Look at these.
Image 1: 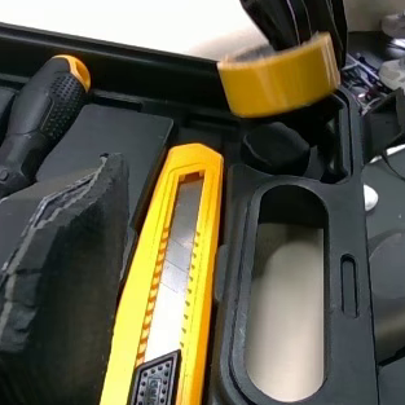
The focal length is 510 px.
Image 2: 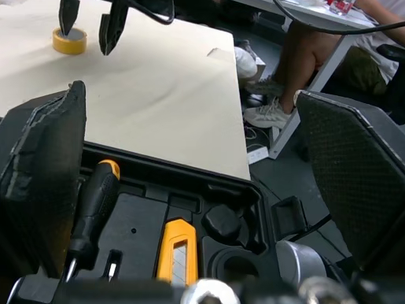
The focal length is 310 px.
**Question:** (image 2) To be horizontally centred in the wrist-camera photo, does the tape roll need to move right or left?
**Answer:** Right.

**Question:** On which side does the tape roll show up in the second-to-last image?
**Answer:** Right.

